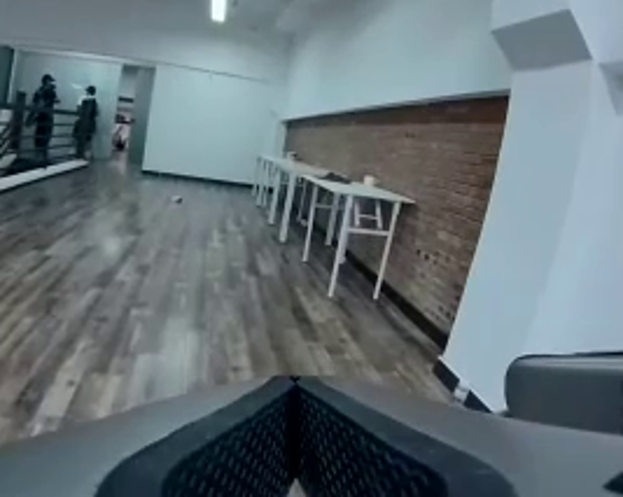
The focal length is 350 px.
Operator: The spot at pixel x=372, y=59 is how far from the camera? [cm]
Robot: 278.8 centimeters
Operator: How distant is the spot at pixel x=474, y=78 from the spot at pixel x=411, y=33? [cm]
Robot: 84.6 centimeters
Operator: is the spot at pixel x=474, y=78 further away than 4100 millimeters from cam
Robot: no
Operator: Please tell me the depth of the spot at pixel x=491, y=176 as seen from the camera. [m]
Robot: 1.732 meters
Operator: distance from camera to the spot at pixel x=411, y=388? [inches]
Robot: 62.1 inches
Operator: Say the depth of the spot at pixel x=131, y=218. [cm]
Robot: 330.0 centimeters
